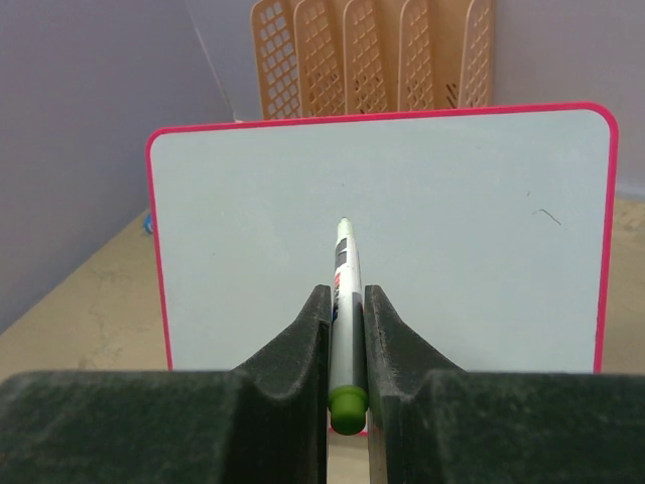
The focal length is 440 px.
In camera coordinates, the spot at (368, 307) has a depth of 12.1 cm.
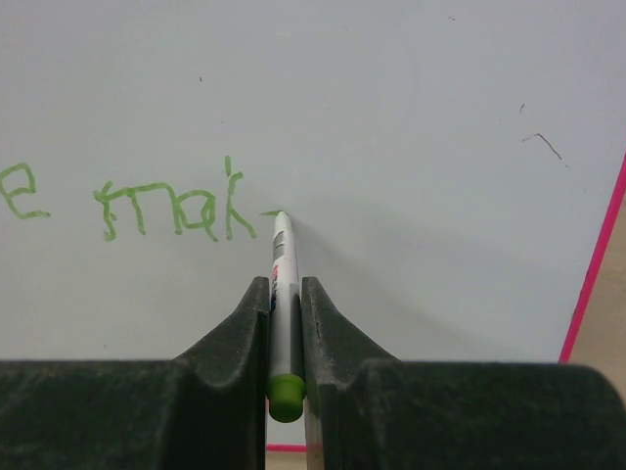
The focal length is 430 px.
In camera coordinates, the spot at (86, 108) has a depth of 20.1 cm.
